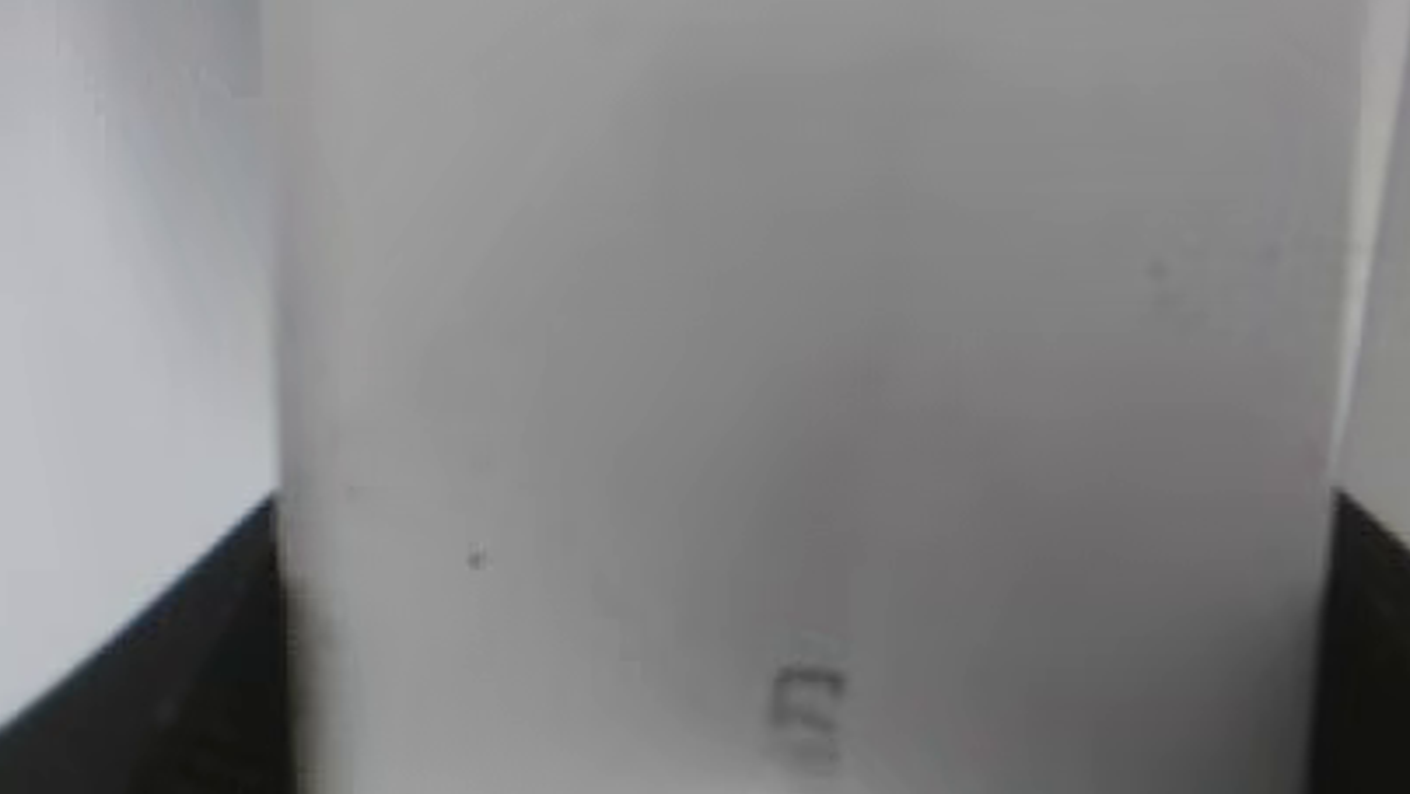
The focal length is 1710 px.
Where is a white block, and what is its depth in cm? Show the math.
Pixel: (802, 400)
Endpoints: (285, 400), (1331, 400)
Apparent span = 1331 - 285 = 1046 px
Actual span ≈ 6.1 cm
Distance from the camera = focal length * actual span / apparent span = 1710 * 6.1 / 1046 = 10.0 cm
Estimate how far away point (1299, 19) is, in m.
0.095
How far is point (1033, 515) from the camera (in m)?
0.100
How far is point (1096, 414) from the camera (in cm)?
10.0
